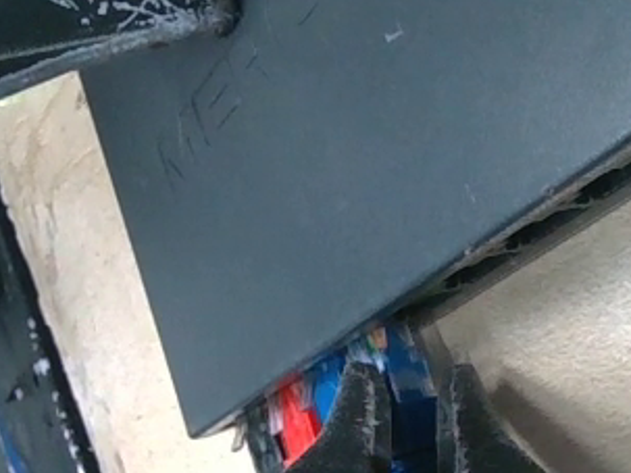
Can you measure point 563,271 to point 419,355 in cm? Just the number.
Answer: 2.8
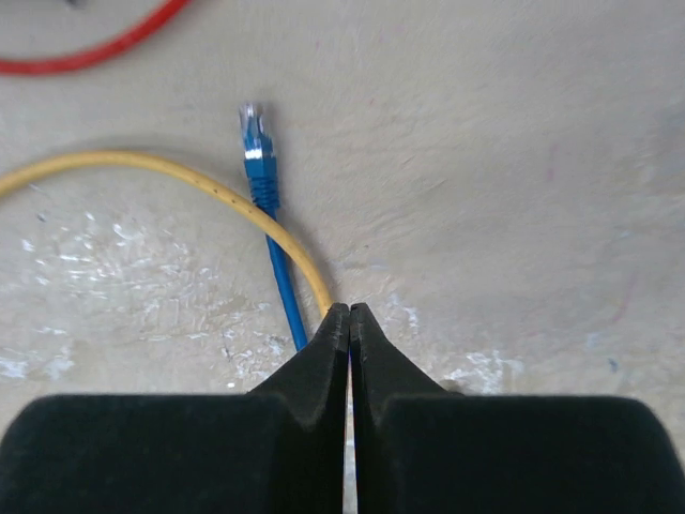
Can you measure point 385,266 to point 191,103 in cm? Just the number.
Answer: 10.8
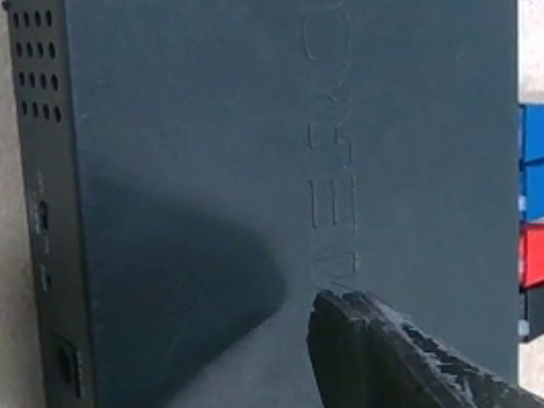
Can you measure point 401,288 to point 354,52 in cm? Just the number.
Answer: 4.8
